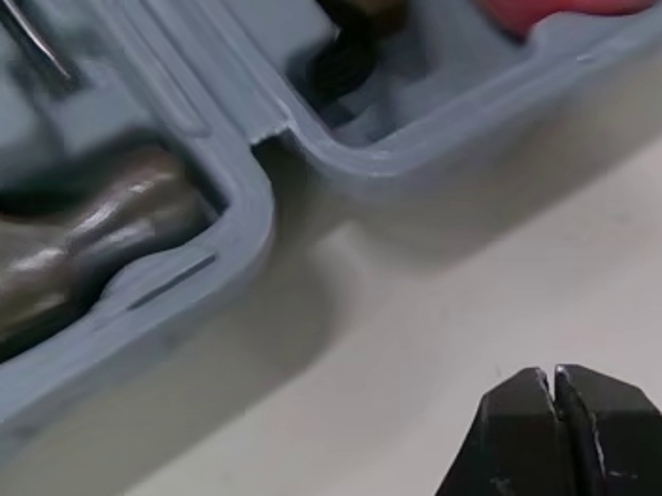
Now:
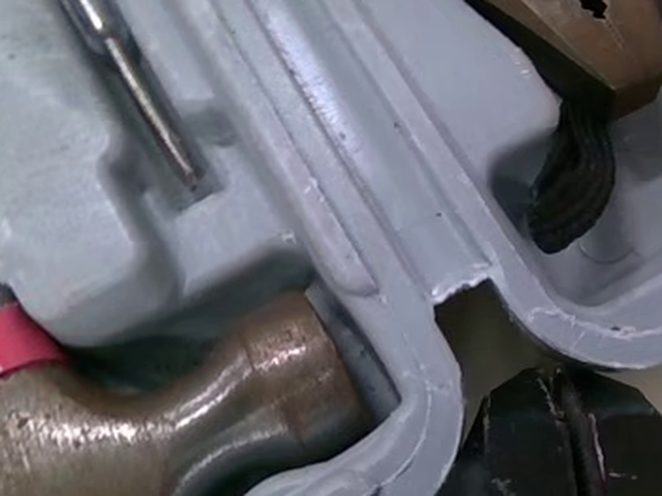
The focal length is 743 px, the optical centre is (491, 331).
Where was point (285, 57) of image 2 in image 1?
out of view
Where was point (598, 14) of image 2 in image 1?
out of view
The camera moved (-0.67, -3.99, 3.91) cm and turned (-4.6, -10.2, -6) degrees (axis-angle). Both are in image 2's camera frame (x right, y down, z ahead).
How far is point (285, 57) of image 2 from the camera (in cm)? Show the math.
In image 1: out of view, so can't triangulate
Depth ~ 8.9 cm
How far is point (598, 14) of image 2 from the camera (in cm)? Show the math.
In image 1: out of view, so can't triangulate
Depth ~ 9.4 cm
